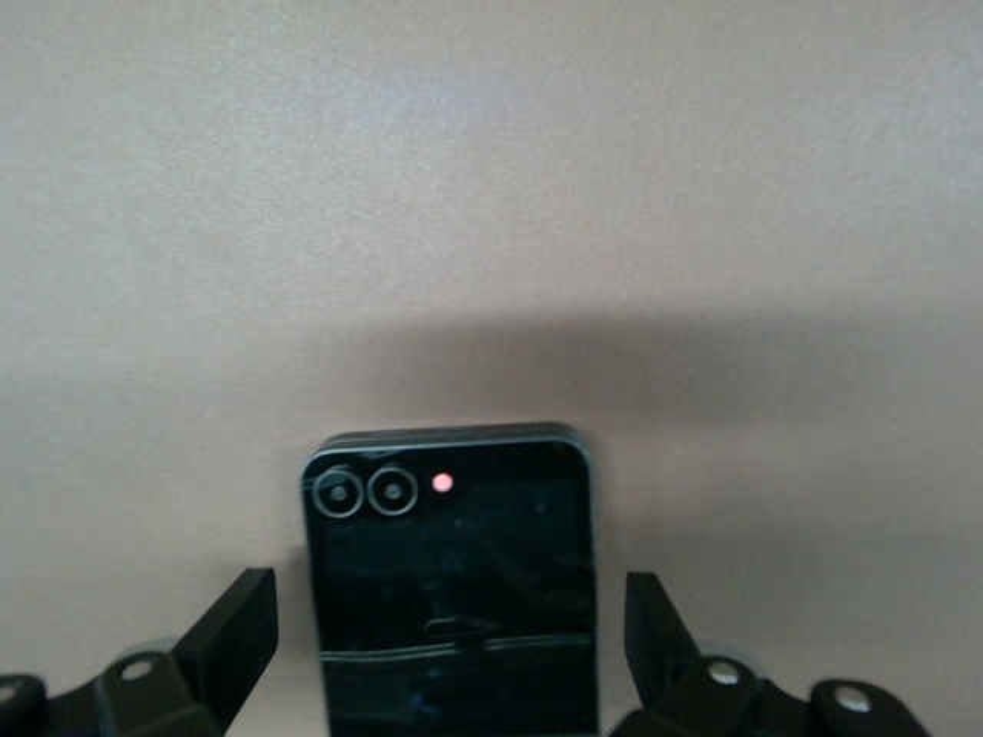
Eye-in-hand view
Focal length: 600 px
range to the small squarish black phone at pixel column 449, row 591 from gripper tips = 21 millimeters
